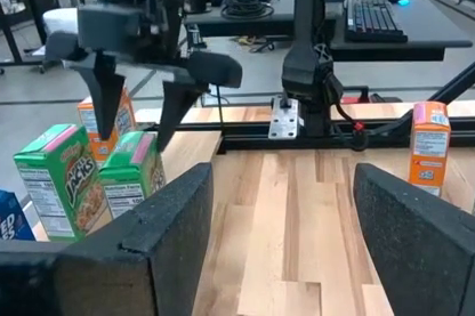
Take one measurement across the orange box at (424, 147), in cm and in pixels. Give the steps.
Actual size ≈ 4.2 cm
Endpoints: (411, 146), (446, 149)
Size in pixels = √((446 − 411)² + (149 − 146)²) = 35 px
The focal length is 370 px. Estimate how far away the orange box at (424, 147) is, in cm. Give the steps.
Depth = focal length × actual size ÷ size in pixels = 370 × 4.2 ÷ 35 = 44.4 cm
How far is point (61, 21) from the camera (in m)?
3.668
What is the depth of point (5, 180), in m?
2.193
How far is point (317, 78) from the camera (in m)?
0.590
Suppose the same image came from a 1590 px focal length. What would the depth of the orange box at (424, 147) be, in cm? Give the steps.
Depth = focal length × actual size ÷ size in pixels = 1590 × 4.2 ÷ 35 = 190.8 cm
